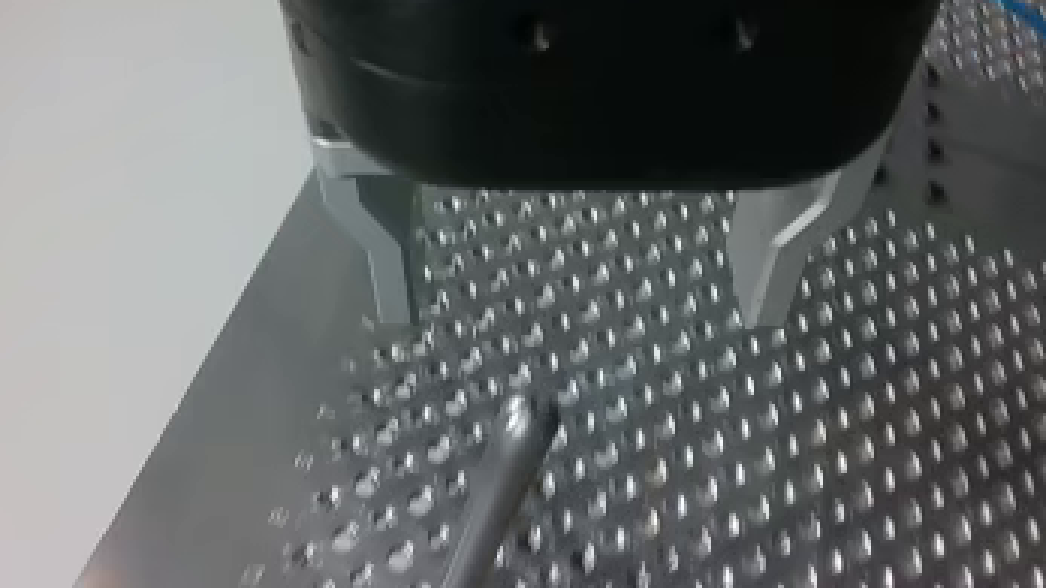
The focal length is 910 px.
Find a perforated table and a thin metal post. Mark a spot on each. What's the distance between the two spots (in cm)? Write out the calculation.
Perforated table: pixel (923, 438), depth ≈ 37.8 cm
Thin metal post: pixel (498, 490), depth ≈ 19.5 cm
Gap in the image plane ≈ 17.3 cm
Depth gap = 37.8 - 19.5 = 18.3 cm
Distance = √(gap in the image plane² + depth gap²) = √(17.3² + 18.3²) = 25.2 cm
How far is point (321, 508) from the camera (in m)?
0.315
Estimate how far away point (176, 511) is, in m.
0.305
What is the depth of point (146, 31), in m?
0.435
